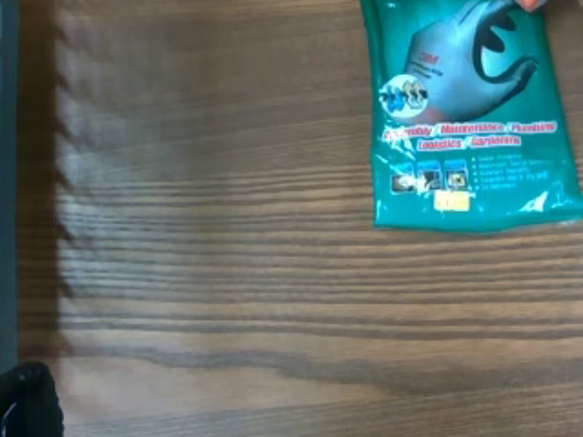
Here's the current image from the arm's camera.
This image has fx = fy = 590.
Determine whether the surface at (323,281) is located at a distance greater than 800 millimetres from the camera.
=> no
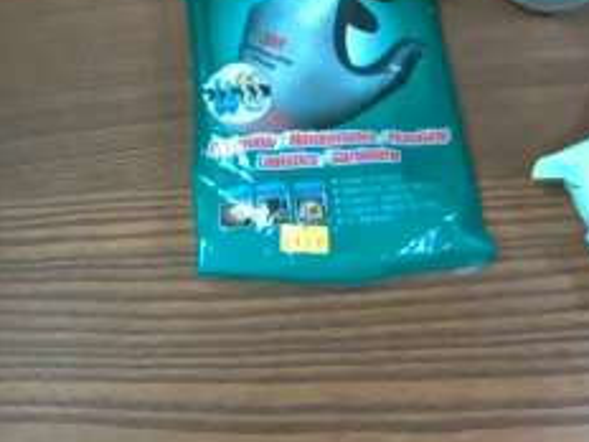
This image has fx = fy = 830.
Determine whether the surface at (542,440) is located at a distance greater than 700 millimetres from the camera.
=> no
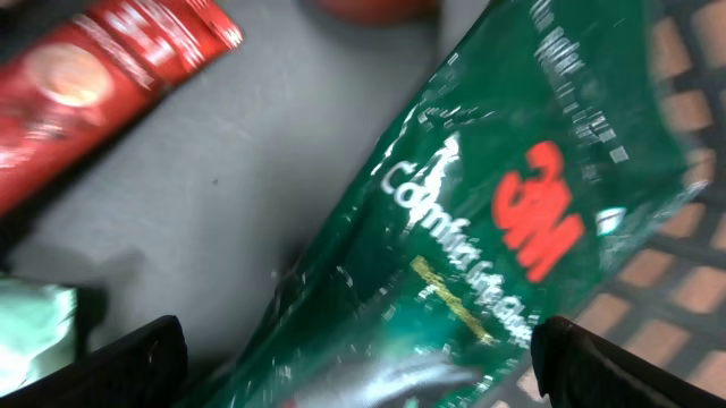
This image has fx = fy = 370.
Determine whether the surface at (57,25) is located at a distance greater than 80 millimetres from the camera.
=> yes
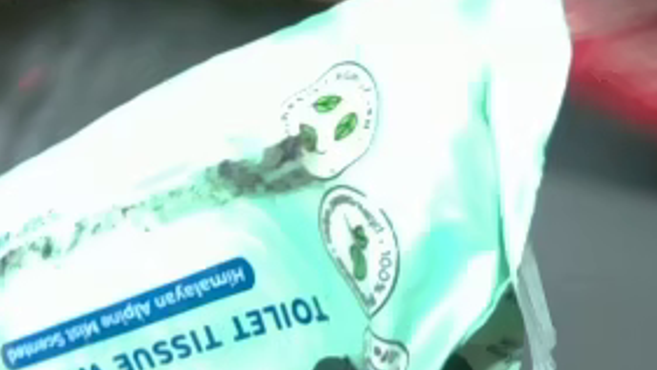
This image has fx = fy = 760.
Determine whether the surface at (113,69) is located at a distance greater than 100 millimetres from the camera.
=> yes
